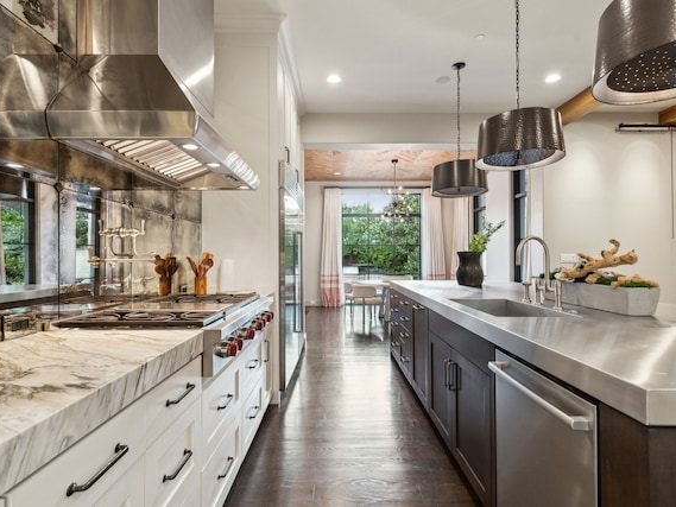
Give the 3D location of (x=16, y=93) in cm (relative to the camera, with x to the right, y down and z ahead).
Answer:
(-115, -57, 134)

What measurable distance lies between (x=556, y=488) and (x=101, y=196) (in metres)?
2.25

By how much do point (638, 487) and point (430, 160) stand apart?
725 centimetres

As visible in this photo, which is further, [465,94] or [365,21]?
[465,94]

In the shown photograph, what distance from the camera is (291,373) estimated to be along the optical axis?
3457mm

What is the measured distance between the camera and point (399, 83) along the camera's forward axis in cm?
421

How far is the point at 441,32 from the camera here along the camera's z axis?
327 centimetres

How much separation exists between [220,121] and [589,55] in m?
3.53

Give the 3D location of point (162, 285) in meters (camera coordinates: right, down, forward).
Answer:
(-1.19, 0.22, 2.55)

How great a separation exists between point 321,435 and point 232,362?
1022 mm

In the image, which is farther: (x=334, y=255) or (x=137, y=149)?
(x=334, y=255)

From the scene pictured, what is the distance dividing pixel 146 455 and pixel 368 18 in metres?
3.29

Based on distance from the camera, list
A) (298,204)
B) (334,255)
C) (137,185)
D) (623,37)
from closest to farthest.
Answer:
(623,37) → (137,185) → (298,204) → (334,255)

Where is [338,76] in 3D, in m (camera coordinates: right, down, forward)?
(0.00, -1.88, 4.01)

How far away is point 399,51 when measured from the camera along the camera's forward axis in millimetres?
3565

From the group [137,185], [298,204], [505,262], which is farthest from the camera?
[505,262]

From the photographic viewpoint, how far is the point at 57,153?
155 centimetres

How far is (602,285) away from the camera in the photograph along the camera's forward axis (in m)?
1.84

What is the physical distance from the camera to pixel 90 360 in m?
1.02

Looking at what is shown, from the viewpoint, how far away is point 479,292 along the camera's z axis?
296cm

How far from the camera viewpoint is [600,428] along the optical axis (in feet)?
3.02

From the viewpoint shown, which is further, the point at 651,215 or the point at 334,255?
the point at 334,255

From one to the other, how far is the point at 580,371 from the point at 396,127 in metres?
4.61
